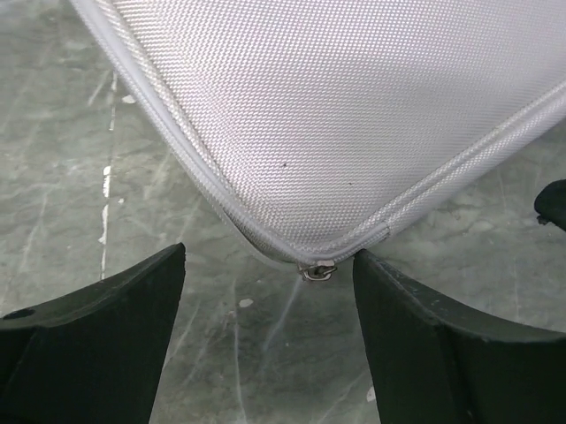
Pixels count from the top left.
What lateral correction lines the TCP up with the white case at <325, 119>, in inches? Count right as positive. 0.9
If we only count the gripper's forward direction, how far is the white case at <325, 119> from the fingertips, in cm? 3.0
